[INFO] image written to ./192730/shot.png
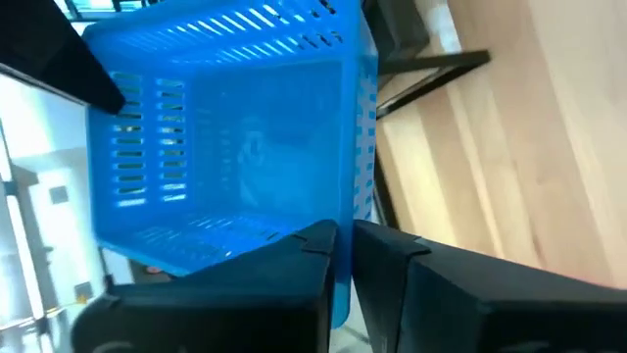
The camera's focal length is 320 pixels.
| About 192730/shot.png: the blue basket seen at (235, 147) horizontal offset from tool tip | Left by 59 millimeters |
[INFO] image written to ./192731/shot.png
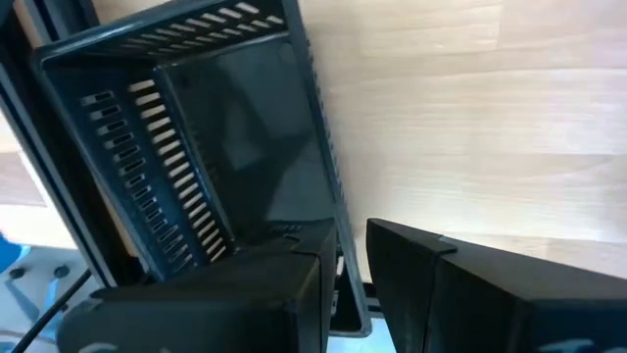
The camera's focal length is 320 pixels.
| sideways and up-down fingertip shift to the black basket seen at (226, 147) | Left by 64 millimeters, then up by 7 millimeters |
